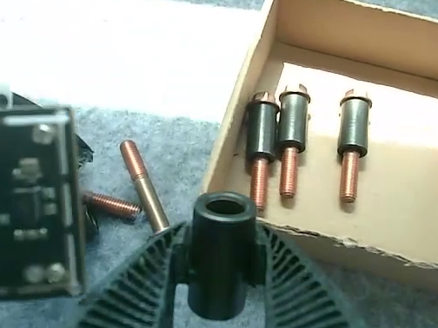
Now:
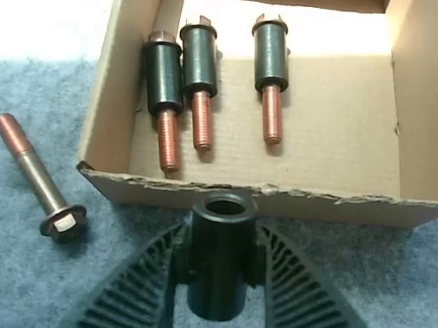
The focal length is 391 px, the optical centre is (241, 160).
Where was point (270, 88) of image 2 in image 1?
[351, 154]
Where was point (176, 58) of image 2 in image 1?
[274, 116]
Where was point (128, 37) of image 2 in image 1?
[243, 97]
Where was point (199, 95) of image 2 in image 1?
[290, 150]
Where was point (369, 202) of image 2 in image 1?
[435, 269]
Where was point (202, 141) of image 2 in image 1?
[287, 189]
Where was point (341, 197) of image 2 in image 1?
[410, 260]
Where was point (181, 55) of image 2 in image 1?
[278, 114]
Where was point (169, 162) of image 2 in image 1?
[258, 203]
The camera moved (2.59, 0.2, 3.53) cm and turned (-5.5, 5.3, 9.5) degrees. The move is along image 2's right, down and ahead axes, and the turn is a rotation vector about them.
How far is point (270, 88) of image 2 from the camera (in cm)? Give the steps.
Same point in image 1: (351, 154)
Lens distortion: small
Corrected for the turn = (351, 154) rotated by (5.5, -5.3, -9.5) degrees = (308, 102)
Parallax in x = 308 - 270 = 38 px
Pixels from centre = 308 - 241 = 67 px
Depth = (focal length · move right - pixels from centre · move ahead) / parallax = (391 · 2.59 - 67 · 3.53) / 38 = (1012.69 - 236.51) / 38 = 776.18 / 38 = 20.4 cm
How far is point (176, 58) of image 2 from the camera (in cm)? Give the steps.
Same point in image 1: (274, 116)
Lens distortion: small
Corrected for the turn = (274, 116) rotated by (5.5, -5.3, -9.5) degrees = (227, 76)
Parallax in x = 227 - 176 = 51 px
Pixels from centre = 227 - 241 = -14 px
Depth = (focal length · move right - pixels from centre · move ahead) / parallax = (391 · 2.59 - (-14) · 3.53) / 51 = (1012.69 - (-49.42)) / 51 = 1062.11 / 51 = 20.8 cm
